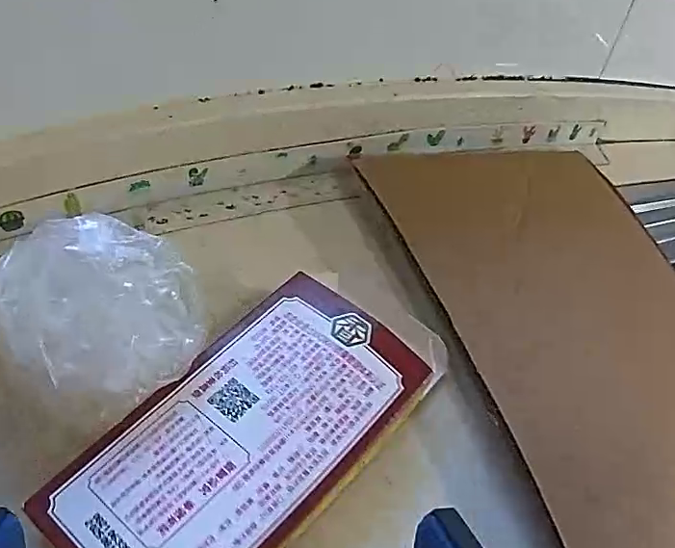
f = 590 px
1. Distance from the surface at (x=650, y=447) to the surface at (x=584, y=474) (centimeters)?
4.2 centimetres
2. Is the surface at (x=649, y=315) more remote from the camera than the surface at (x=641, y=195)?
no
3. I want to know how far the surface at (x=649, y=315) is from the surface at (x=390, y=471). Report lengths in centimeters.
16.1 centimetres
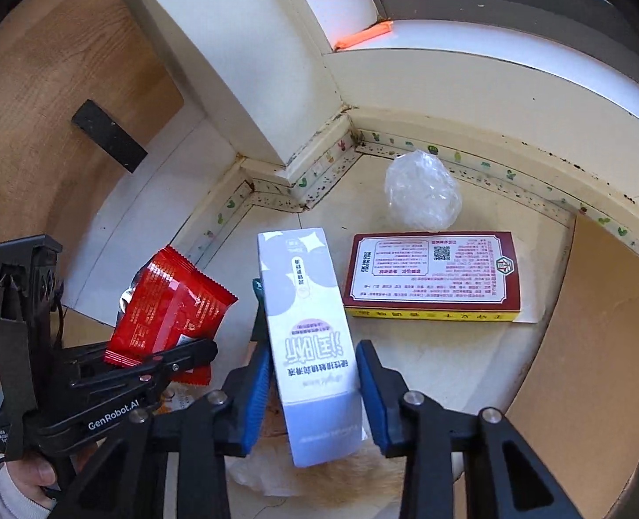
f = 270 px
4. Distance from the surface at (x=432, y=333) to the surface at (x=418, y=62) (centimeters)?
21.2 centimetres
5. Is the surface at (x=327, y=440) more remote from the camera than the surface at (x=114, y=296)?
no
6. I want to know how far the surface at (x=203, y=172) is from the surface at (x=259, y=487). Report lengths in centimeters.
30.8 centimetres
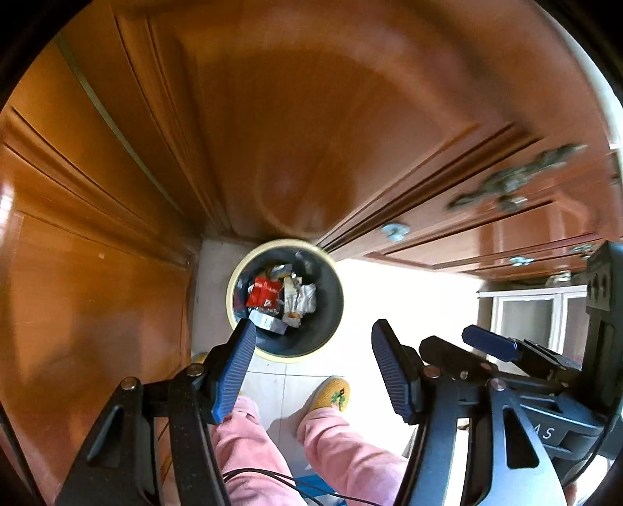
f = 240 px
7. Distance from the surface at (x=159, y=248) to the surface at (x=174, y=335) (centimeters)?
20.0 centimetres
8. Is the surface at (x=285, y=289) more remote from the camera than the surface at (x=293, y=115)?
yes
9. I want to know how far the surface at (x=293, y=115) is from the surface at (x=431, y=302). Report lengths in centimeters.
84.4 centimetres
